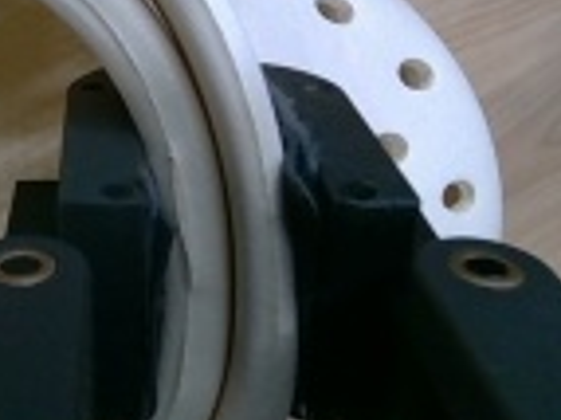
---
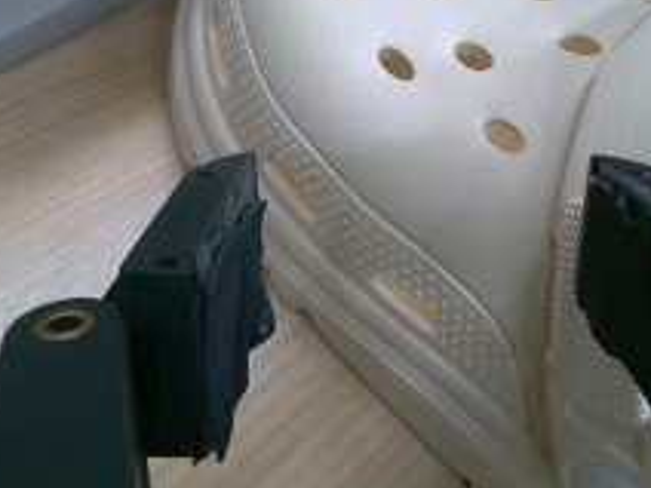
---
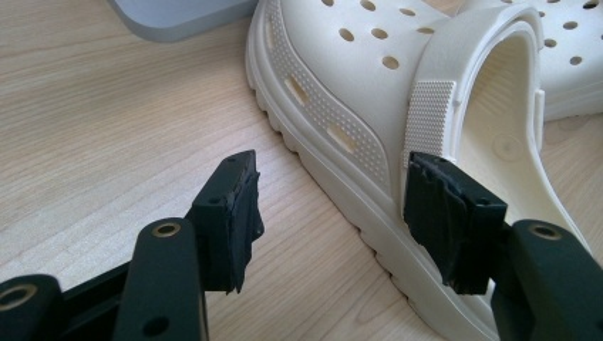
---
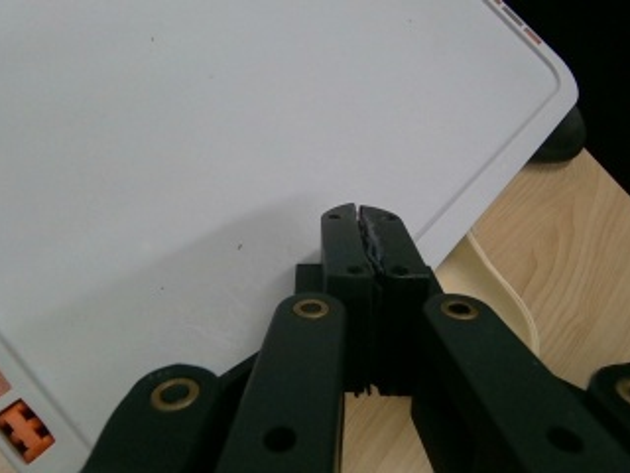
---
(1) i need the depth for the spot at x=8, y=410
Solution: 74 millimeters from the camera.
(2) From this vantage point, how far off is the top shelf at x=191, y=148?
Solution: Its depth is about 113 millimeters.
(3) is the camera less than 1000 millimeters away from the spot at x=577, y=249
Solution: Yes.
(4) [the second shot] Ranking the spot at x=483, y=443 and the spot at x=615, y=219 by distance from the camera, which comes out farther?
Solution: The spot at x=483, y=443 is deeper.
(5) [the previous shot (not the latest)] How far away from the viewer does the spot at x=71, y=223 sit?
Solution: About 143 millimeters.
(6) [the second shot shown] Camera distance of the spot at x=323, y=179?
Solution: Approximately 143 millimeters.
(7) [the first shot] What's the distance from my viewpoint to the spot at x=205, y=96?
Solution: Looks like 90 millimeters.
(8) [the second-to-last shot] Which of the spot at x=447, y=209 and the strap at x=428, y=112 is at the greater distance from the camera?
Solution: That's the strap at x=428, y=112.
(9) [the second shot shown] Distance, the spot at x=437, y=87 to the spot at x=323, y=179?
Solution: Somewhere around 31 millimeters.
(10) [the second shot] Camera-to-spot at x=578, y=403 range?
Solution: The spot at x=578, y=403 sits about 120 millimeters away.
